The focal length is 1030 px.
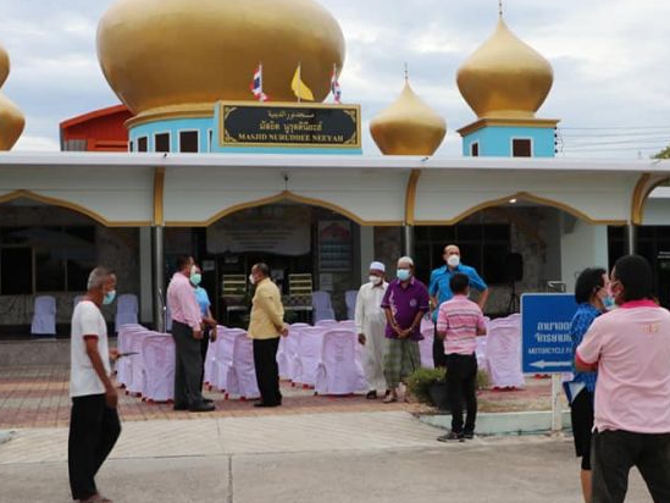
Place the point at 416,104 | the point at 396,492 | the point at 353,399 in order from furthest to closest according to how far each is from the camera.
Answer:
the point at 416,104 → the point at 353,399 → the point at 396,492

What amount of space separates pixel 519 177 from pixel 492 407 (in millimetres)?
10292

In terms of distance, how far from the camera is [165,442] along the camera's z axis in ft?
28.5

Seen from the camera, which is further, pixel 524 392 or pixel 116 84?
pixel 116 84

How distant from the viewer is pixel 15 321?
886 inches

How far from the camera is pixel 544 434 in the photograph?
9.02 metres

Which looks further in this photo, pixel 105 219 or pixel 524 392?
pixel 105 219

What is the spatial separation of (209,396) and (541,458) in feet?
17.9

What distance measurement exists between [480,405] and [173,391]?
3.30 m

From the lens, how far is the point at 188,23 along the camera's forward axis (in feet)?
75.1

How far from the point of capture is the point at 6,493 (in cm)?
687

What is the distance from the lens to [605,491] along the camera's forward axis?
14.4ft

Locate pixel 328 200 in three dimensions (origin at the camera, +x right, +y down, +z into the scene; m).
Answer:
(-0.11, -0.95, 19.34)

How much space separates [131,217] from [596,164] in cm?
875

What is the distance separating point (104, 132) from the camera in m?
32.8

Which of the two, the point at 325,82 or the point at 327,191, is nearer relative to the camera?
the point at 327,191

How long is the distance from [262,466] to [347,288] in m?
15.9

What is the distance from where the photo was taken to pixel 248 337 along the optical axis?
11.7 metres

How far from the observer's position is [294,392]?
12.5 metres

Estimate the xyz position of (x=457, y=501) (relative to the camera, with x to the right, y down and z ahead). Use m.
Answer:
(0.76, 1.56, 6.41)

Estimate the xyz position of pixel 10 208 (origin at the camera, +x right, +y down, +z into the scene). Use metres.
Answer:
(-7.00, -0.93, 22.46)

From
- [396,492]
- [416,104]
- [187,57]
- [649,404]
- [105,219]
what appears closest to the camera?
[649,404]

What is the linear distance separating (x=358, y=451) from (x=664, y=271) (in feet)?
61.1
